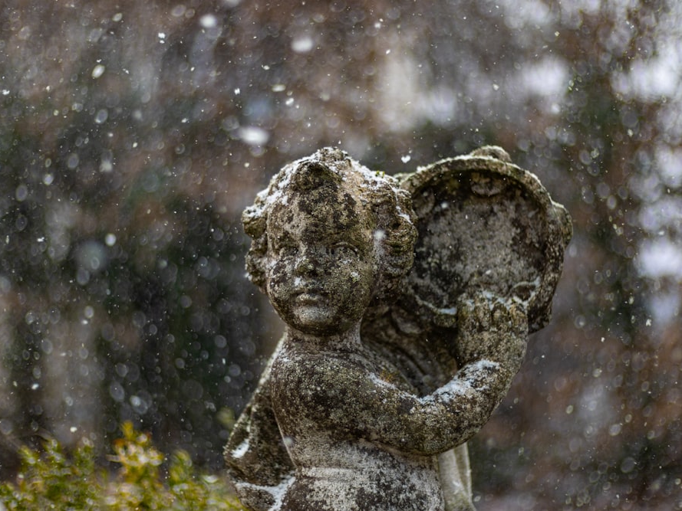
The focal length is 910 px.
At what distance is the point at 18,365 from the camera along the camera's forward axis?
8.05 metres

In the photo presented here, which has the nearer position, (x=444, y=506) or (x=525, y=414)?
(x=444, y=506)

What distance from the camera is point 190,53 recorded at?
7.62 metres

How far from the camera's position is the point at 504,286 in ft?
7.84

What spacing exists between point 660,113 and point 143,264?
14.2 feet

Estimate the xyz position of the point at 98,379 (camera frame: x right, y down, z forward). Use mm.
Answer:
(-2088, 1070, 7883)

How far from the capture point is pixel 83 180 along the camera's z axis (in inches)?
298

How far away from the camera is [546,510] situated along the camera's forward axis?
295 inches

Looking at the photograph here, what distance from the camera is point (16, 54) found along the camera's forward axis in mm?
7787

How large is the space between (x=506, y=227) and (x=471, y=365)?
397mm

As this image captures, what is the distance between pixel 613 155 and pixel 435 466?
5467mm

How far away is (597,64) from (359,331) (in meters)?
5.63

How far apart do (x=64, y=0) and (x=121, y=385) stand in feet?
10.8

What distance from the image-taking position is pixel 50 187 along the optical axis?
7.65 m

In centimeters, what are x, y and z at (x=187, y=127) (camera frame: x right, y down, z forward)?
(-126, -105, 753)

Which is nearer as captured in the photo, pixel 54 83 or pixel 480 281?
pixel 480 281

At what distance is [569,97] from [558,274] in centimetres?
529

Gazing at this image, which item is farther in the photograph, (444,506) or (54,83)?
(54,83)

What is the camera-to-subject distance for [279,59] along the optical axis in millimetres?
7669

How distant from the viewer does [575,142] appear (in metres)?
7.34

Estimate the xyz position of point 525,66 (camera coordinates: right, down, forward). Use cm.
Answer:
(152, -156, 754)
